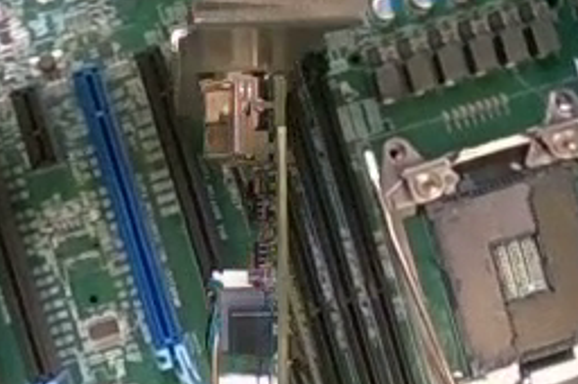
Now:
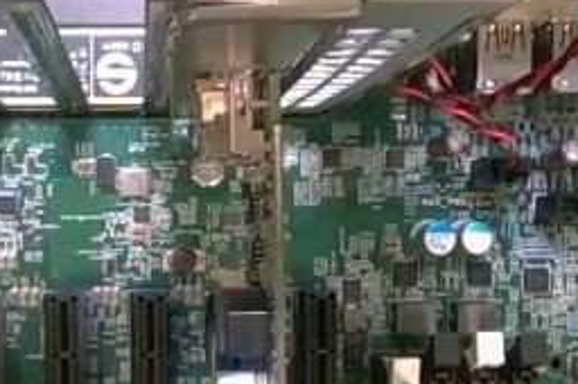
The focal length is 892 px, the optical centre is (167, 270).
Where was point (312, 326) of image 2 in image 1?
[152, 79]
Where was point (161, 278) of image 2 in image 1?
[34, 81]
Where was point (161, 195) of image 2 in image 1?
[16, 19]
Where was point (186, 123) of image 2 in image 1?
out of view
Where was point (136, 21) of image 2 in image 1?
out of view
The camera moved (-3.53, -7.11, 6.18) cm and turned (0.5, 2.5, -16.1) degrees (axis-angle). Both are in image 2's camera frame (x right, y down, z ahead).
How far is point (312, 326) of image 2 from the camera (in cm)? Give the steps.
Match in image 1: (152, 79)
Lens distortion: small
With the camera's turn undone = (152, 79) rotated by (-0.5, -2.5, 16.1) degrees = (166, 85)
Parallax in y = 85 − 326 = -241 px
Pixels from centre = 85 − 270 = -185 px
Depth = (focal length × move down − pixels from centre × move ahead) / parallax = (892 × (-7.11) − (-185) × 6.18) / (-241) = (-6342.12 − (-1143.3)) / (-241) = -5198.82 / (-241) = 21.6 cm
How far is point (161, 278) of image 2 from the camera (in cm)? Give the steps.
Match in image 1: (34, 81)
Lens distortion: small
With the camera's turn undone = (34, 81) rotated by (-0.5, -2.5, 16.1) degrees = (52, 53)
Parallax in y = 53 − 278 = -225 px
Pixels from centre = 53 − 270 = -217 px
Depth = (focal length × move down − pixels from centre × move ahead) / parallax = (892 × (-7.11) − (-217) × 6.18) / (-225) = (-6342.12 − (-1341.06)) / (-225) = -5001.06 / (-225) = 22.2 cm
